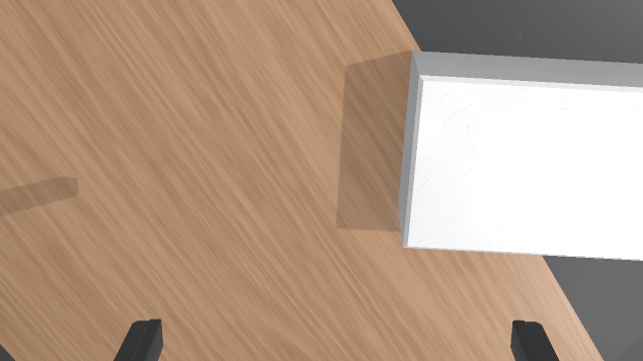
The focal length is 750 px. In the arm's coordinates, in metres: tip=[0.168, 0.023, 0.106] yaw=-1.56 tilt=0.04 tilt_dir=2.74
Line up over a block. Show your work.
Block: pixel (585, 159)
Where the gripper would land: (344, 85)
Offset right in the image ≈ 0.076 m
Offset up in the image ≈ -0.014 m
Image right, in the arm's axes = (cos(yaw), sin(yaw)) = (cos(-1.56), sin(-1.56)) = (0.011, -1.000)
Image up, in the arm's axes = (-sin(yaw), cos(yaw)) = (1.000, 0.011)
Move = offset right × image right + offset up × image up = 0.076 × (0.011, -1.000) + (-0.014) × (1.000, 0.011) = (-0.013, -0.076) m
Target = tip + move = (0.168, 0.023) + (-0.013, -0.076) = (0.155, -0.053) m
Distance to move = √((-0.013)² + (-0.076)²) = 0.077 m
Lined up before moving (within 0.02 m)? 0.077 ≥ 0.02, so no
